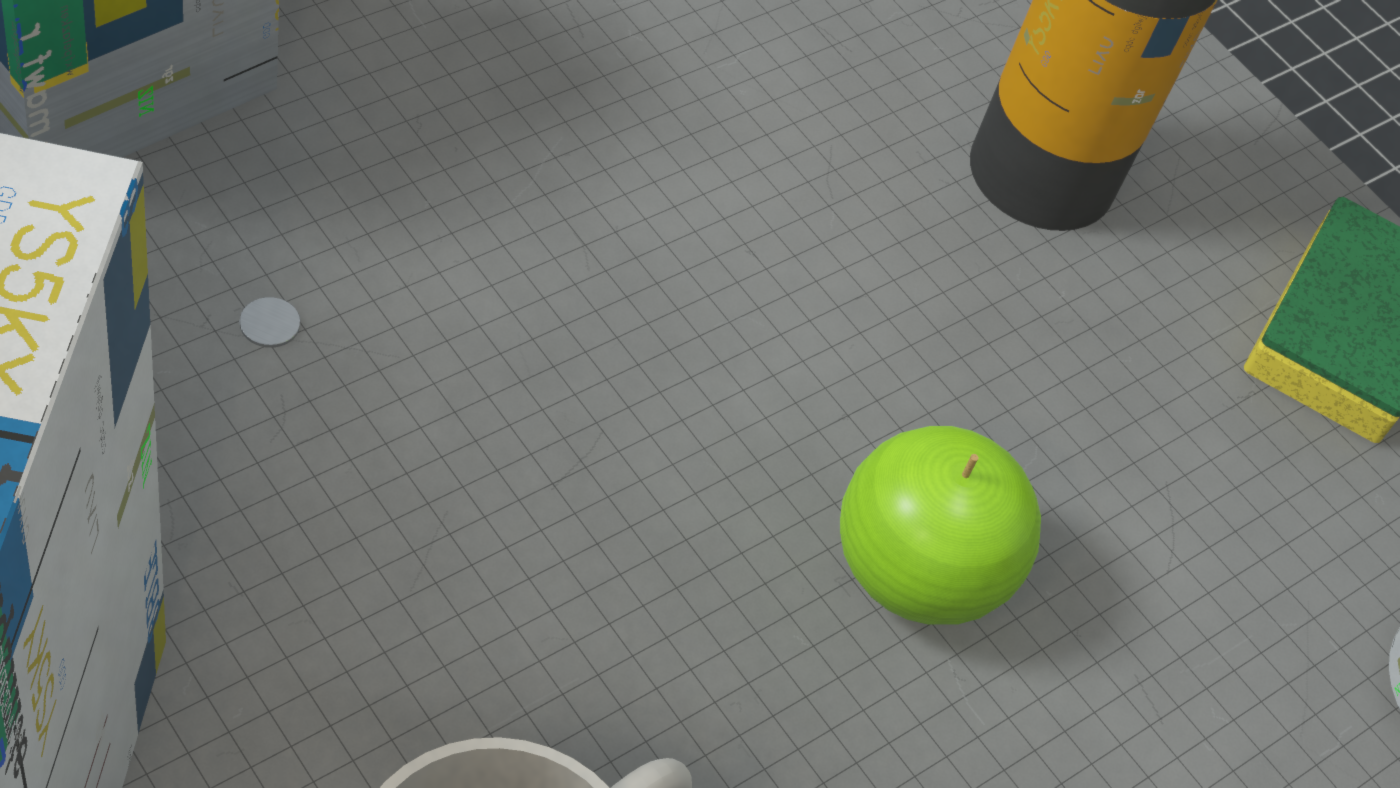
Input: Tell me how far into the scene point [444, 314] sits, measured from the camera. A rough figure will do. Tell me briefly.
Output: Judging by eye, point [444, 314] is 74cm from the camera.
Input: Estimate the distance from the camera to point [49, 325]. A rough figure will do. Tell me briefly.
Output: The range from the camera to point [49, 325] is 44cm.
Input: Can you tell how far the coin near [270, 322] is from the camera? A rough figure will do. Tell me briefly.
Output: The depth of the coin near [270, 322] is 73cm.
Input: For this image, is the camera closer to point [1070, 52] or not, when compared with point [148, 687]? (yes/no)
Output: No
Input: How far is point [1029, 313] from where the picture was taken? A rough figure will do. Tell me briefly.
Output: Point [1029, 313] sits 79cm from the camera.
